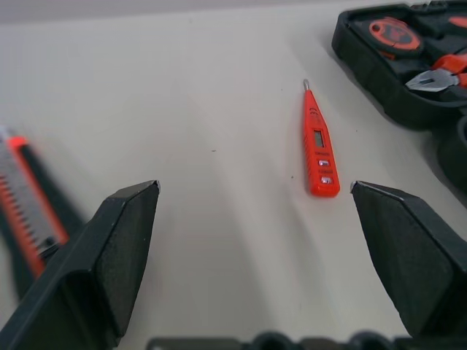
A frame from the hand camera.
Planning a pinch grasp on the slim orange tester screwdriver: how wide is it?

1.7 cm

